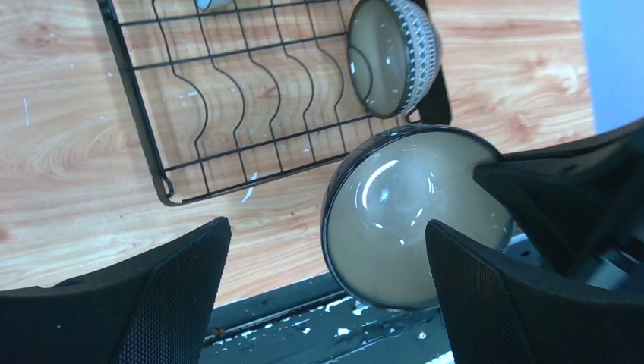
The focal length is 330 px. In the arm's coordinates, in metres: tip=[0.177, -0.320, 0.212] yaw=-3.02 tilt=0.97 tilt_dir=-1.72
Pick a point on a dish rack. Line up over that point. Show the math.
Dish rack: pixel (249, 113)
Going straight down, the gripper lands at: (257, 211)
Error right in the picture: about -0.011 m
Error up in the picture: about 0.099 m
Picture right, in the arm's axes = (cos(yaw), sin(yaw)) = (cos(-3.02), sin(-3.02)) = (-0.993, -0.121)
Picture up, in the arm's axes = (-sin(yaw), cos(yaw)) = (0.121, -0.993)
Move = error right * picture right + error up * picture up = -0.011 * (-0.993, -0.121) + 0.099 * (0.121, -0.993) = (0.023, -0.097) m
Goal = tip + move = (0.177, -0.320) + (0.023, -0.097) = (0.200, -0.417) m
Distance to move = sqrt(0.023^2 + (-0.097)^2) = 0.100 m
Lined up before moving (within 0.02 m)? 0.100 >= 0.02, so no
